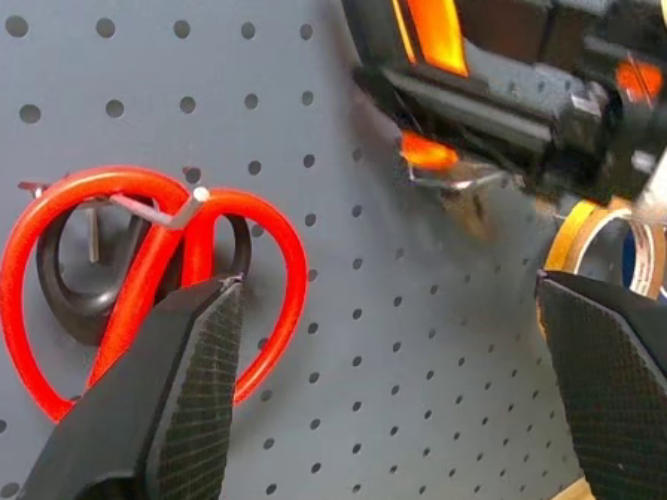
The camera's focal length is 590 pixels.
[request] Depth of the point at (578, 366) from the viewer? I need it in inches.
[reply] 3.7 inches.
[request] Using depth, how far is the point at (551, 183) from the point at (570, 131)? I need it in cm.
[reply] 1.8 centimetres.
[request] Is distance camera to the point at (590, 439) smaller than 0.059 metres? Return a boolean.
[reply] False
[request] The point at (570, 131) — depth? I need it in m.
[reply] 0.169 metres.
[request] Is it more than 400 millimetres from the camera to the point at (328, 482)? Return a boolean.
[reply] False
